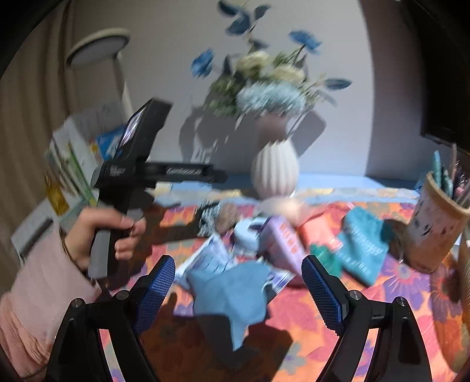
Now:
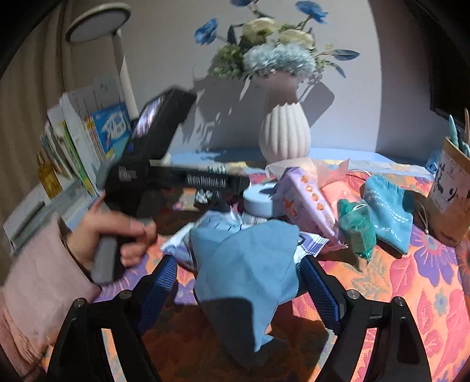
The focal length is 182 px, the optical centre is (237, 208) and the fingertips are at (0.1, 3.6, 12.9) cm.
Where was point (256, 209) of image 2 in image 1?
[245, 244]
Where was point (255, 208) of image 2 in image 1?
[244, 243]
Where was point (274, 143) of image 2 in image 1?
[264, 179]
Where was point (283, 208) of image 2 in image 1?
[267, 245]
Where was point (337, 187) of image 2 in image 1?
[316, 224]
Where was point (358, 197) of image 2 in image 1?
[337, 230]
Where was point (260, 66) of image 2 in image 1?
[251, 109]
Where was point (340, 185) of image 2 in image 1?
[320, 221]
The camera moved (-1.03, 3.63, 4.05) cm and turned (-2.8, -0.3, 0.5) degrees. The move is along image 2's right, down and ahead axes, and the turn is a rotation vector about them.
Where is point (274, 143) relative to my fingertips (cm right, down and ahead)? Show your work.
Match in image 1: (264, 179)
Lens distortion: too large to triangulate
Estimated depth ≈ 26.7 cm
Right of the camera ≈ 5.8 cm
Down from the camera ≈ -10.2 cm
From the fingertips = (right, down, depth) - fingertips = (5.8, -10.2, 26.7) - (0.1, 3.6, 12.9) = (5.7, -13.8, 13.8) cm
Between the fingers? no
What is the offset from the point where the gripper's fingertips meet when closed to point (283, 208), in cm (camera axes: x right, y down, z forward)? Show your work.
Match in image 1: (267, 245)
Lens distortion: small
With the camera's turn undone = (267, 245) rotated by (2.8, 0.3, -0.5) degrees = (268, 236)
Parallax in y = 236 - 208 = 28 px
Pixels from centre = 236 - 208 = 28 px
Depth = (focal length · move down - pixels from centre · move ahead) / parallax = (182 · 3.63 - 28 · 4.05) / 28 = (660.66 - 113.4) / 28 = 547.26 / 28 = 19.5 cm
Right of the camera = (x - centre x) · depth / focal length = (283 - 237) · 19.5 / 182 = 4.9 cm
Down from the camera = (y - centre y) · depth / focal length = (208 - 208) · 19.5 / 182 = 0.0 cm
From the fingertips = (right, down, depth) - fingertips = (4.9, 0.0, 19.5) - (0.1, 3.6, 12.9) = (4.8, -3.6, 6.6) cm
Between the fingers? no
